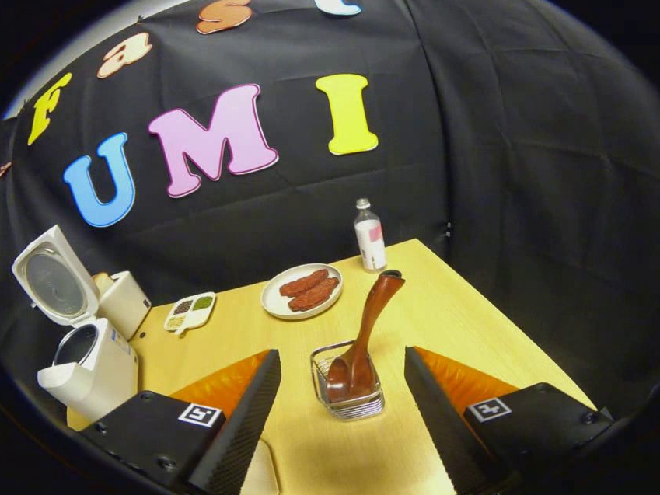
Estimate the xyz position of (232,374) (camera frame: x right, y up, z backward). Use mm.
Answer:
(-51, -75, -107)

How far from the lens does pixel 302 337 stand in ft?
1.48

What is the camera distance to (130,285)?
0.58 metres

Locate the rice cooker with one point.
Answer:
(88,363)

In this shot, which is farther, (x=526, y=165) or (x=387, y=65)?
(x=387, y=65)

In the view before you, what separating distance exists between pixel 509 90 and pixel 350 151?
0.57 metres

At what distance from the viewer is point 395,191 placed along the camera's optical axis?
0.80m

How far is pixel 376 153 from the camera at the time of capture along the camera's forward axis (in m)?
0.74

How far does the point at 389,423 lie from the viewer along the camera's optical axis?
0.24m

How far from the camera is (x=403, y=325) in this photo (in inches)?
16.29

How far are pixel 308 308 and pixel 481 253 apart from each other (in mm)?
666

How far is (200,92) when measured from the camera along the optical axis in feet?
1.73

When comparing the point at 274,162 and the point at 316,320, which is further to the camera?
the point at 274,162

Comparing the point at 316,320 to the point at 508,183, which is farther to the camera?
the point at 508,183

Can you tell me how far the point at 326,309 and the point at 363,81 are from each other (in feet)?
2.55

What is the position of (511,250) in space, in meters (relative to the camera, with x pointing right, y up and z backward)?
(0.594, -0.014, -0.662)

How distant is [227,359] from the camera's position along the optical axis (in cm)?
42.0

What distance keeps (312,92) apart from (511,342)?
2.802 feet
